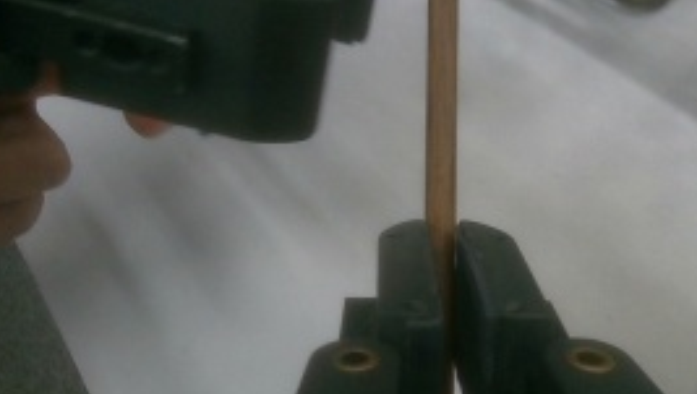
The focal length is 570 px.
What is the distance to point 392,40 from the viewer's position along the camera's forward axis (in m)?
0.236

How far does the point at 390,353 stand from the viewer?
0.226 ft

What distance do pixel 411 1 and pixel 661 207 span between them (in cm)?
13.3

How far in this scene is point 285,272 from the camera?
0.199 metres

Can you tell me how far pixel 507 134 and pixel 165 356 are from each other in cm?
14.2

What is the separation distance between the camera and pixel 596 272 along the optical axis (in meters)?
0.168

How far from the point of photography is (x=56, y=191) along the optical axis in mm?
248

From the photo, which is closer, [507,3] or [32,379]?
[507,3]

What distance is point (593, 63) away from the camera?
0.204 m

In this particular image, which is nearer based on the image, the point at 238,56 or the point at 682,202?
the point at 238,56

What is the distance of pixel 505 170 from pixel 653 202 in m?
0.049

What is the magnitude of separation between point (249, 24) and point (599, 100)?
15.2 cm

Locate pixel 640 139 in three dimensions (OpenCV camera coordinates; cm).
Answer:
(9.9, -1.9, 18.5)

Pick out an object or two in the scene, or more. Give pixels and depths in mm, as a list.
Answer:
- chopstick (439, 71): 101 mm

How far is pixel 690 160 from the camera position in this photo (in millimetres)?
176

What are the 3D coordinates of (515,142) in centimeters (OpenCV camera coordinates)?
(5.9, -1.9, 19.8)

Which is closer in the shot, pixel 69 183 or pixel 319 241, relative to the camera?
pixel 319 241

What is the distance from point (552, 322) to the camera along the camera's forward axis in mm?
72
